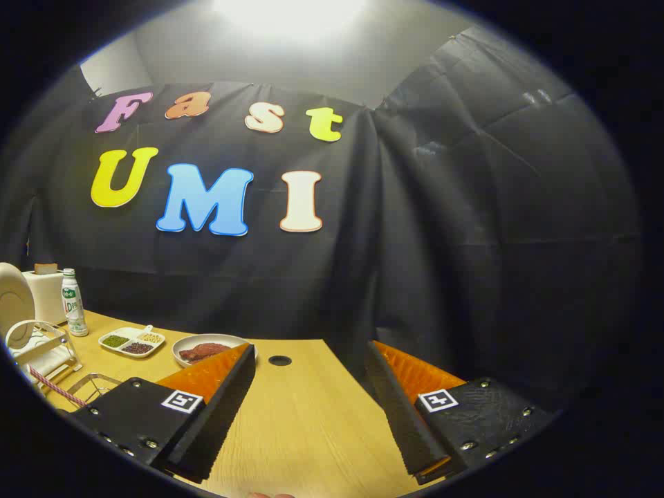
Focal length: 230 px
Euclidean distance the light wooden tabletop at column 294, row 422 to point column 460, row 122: 972 millimetres
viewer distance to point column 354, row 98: 1143 millimetres
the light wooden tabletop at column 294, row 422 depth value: 213 millimetres
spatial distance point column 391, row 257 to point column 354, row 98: 1189 millimetres
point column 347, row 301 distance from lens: 848 millimetres
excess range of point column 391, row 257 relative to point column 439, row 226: 169 millimetres
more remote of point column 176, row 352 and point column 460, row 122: Point column 460, row 122
